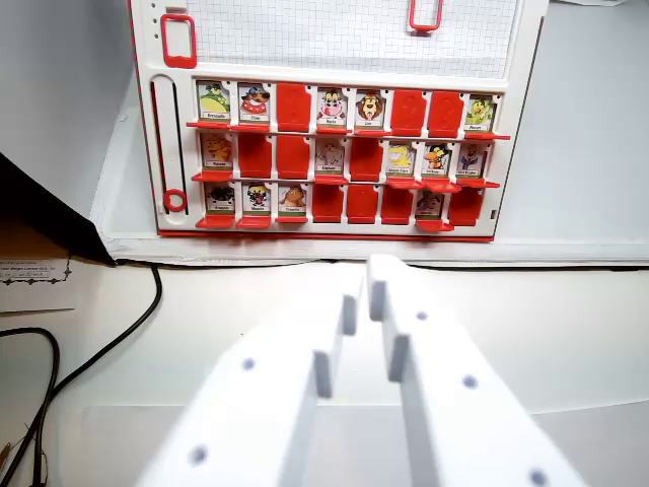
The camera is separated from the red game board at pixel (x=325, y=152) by 0.303 m.
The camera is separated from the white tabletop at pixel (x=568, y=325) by 0.326 m.
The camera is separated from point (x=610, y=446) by 0.280 m.
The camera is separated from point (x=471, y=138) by 0.297 m.
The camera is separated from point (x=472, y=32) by 0.273 m.
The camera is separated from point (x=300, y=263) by 0.331 m.
